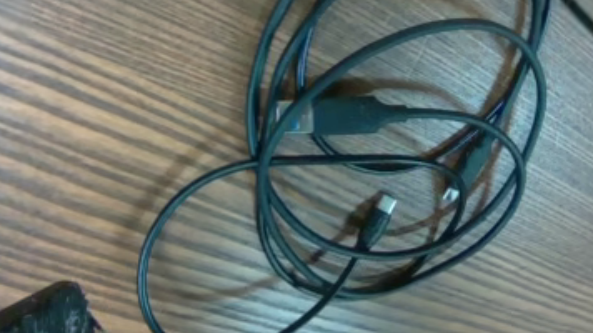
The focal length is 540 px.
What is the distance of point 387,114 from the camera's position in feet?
0.698

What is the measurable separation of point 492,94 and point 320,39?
0.085 metres

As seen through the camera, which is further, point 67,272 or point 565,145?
point 565,145

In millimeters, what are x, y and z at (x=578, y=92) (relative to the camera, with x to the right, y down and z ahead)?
(133, -35, 241)

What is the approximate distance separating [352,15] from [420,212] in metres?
0.101

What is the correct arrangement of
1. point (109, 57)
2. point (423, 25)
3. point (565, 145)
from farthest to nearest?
point (565, 145)
point (423, 25)
point (109, 57)

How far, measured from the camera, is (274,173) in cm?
21.4

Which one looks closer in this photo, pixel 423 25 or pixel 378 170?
pixel 423 25

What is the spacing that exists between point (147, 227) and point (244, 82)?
6.6 cm

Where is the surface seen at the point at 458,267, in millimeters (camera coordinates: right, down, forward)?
(83, 51, 272)

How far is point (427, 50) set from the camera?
20.7 centimetres

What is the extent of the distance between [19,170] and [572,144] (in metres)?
0.238

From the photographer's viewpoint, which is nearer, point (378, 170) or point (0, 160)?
point (0, 160)

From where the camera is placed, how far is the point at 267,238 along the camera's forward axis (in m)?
0.226

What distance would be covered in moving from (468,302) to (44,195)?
0.211 metres

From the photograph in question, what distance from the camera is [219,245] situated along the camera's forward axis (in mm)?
223

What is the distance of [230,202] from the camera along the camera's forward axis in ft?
0.706

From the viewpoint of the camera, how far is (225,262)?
0.228 m

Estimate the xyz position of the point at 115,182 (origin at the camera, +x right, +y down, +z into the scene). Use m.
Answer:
(-0.063, 0.005, 0.197)

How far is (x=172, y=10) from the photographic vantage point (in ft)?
0.572

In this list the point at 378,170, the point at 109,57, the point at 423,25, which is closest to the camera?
the point at 109,57

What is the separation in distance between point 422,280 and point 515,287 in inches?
2.71

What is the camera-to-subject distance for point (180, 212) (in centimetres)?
21.1
